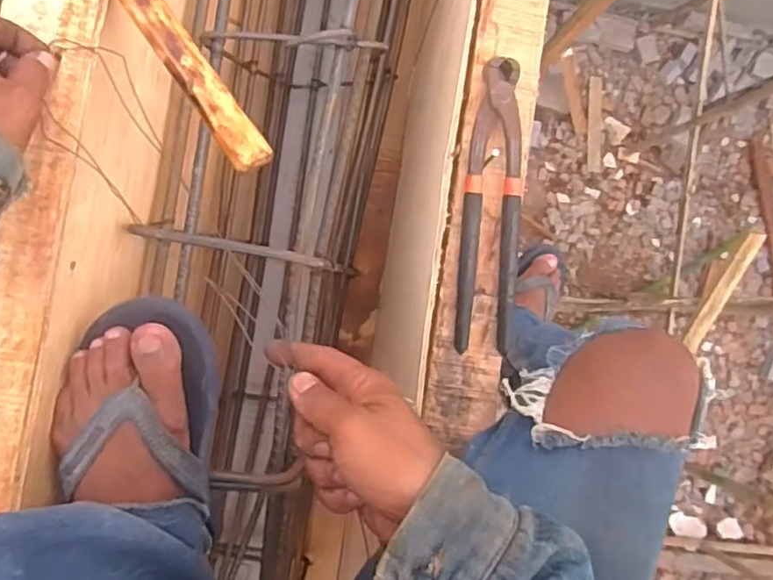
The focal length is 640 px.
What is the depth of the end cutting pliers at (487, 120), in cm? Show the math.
Opposite edges: (495, 57), (466, 349)
True size parallel to the image plane ≈ 21.9 cm
Size in the image = sqrt((495 - 466)^2 + (349 - 57)^2) = 293 px
Depth = focal length * true size / size in the image = 640 * 21.9 / 293 = 47.8 cm
